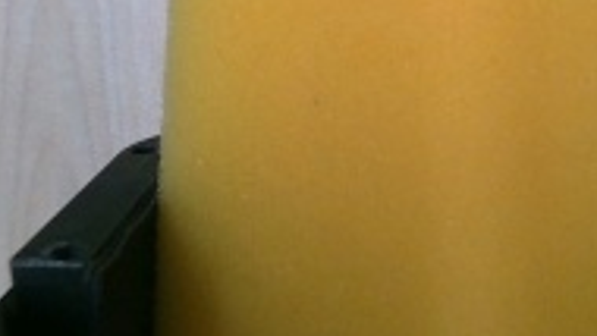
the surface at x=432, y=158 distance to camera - 3 inches
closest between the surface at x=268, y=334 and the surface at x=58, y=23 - the surface at x=268, y=334
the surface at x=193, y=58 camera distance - 3 inches
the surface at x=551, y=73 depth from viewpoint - 3 inches
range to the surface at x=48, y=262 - 3 inches
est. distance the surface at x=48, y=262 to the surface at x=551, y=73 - 2 inches
